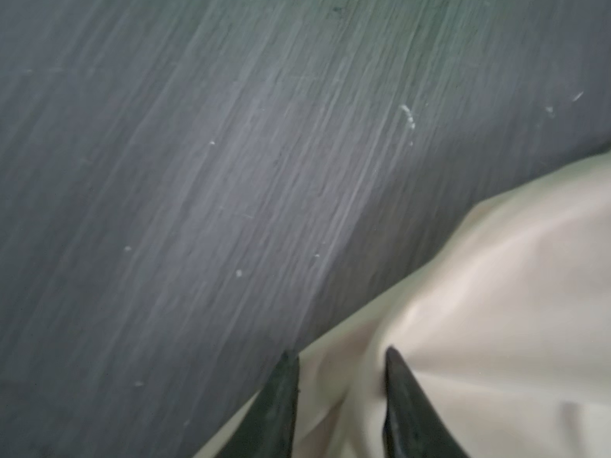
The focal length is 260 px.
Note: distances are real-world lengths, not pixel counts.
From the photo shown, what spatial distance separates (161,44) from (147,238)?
85 mm

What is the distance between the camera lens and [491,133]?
0.370 feet

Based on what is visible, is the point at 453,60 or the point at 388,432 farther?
the point at 453,60

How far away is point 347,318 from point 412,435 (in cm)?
5.2

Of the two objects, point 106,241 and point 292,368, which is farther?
point 106,241

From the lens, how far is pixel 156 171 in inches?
4.78

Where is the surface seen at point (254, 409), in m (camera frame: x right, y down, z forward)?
(-0.012, 0.042, 0.069)

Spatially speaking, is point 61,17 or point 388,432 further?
point 61,17

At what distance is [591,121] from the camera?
0.110m

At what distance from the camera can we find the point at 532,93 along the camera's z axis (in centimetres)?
11.4

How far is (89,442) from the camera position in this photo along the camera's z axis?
0.112 meters

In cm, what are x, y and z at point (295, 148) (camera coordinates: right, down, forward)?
(-0.4, -3.4, 11.9)

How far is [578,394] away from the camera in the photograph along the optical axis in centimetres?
8.7

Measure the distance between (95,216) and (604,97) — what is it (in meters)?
0.244

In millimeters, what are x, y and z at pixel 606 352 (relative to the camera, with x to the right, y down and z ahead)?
(113, 44, 86)

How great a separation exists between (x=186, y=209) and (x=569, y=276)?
15.6cm

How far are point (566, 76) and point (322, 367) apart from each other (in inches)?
6.88

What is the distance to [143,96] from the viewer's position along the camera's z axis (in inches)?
4.95

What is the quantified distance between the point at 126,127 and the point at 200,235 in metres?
0.057

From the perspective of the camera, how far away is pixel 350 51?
0.400 feet

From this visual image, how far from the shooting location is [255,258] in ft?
0.376
